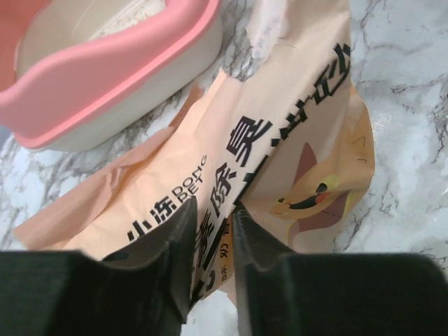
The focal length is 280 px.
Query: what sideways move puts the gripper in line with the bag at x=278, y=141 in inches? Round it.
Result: right by 1 inch
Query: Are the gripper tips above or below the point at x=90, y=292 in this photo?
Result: above
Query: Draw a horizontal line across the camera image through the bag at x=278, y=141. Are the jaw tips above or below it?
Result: below
